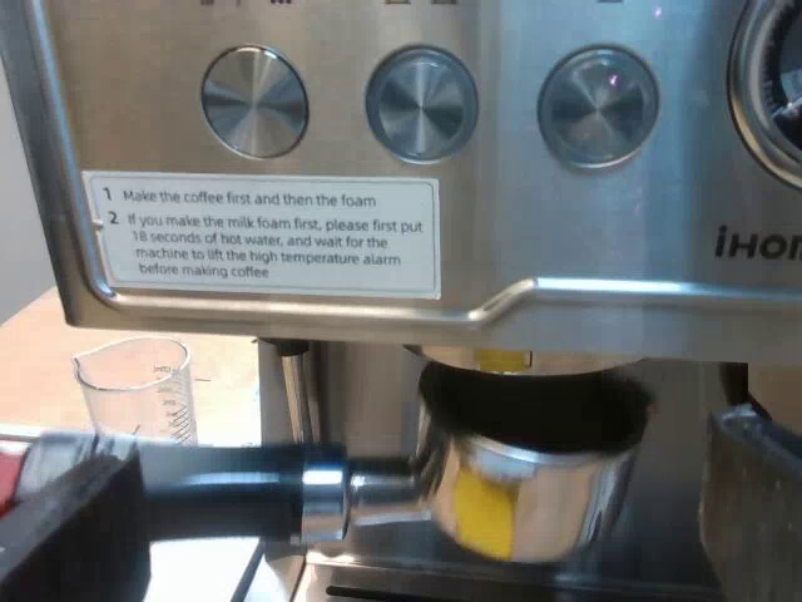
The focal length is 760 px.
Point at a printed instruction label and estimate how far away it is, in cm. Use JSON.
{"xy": [343, 237], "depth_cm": 15.2}
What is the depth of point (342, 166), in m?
0.145
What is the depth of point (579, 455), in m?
0.197
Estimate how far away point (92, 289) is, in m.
0.165
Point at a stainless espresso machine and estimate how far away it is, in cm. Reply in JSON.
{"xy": [496, 226], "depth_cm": 14.6}
